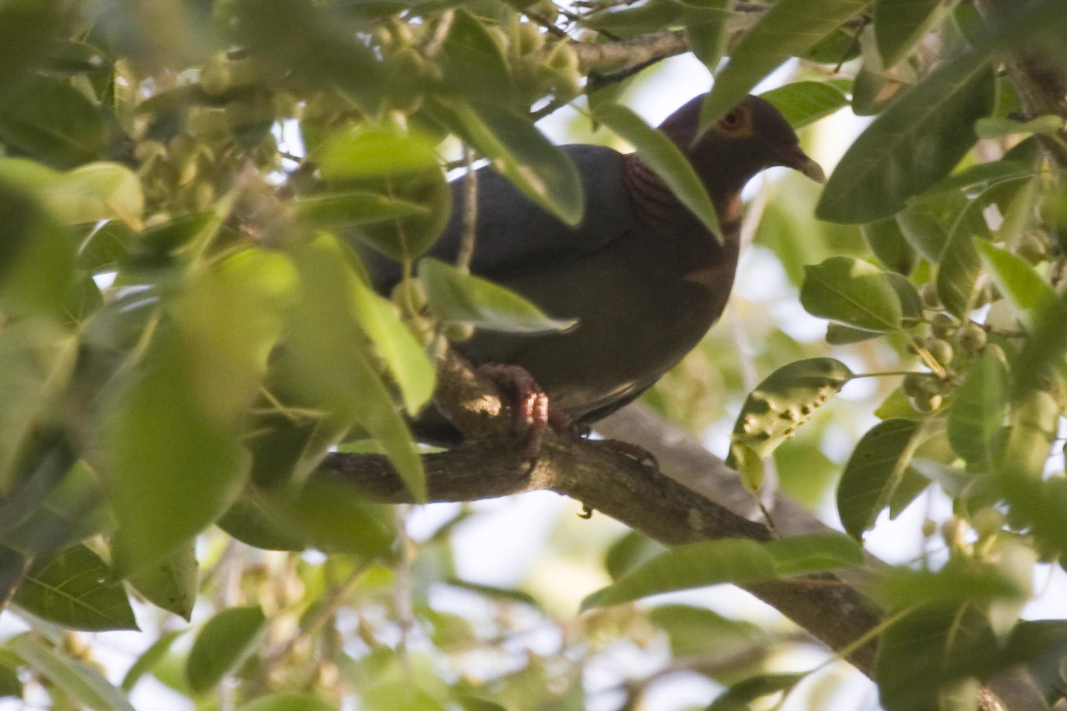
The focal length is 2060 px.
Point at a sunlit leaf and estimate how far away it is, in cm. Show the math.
Pixel: (911, 143)
Endpoints: (831, 220), (987, 69)
Apparent size = sqrt((987 - 831)^2 + (220 - 69)^2) = 217 px
Physical size ≈ 8.8 cm
Depth = focal length * physical size / apparent size = 2060 * 8.8 / 217 = 83.5 cm
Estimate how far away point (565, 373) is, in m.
1.174
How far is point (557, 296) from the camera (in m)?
1.169
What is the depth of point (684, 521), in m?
1.005
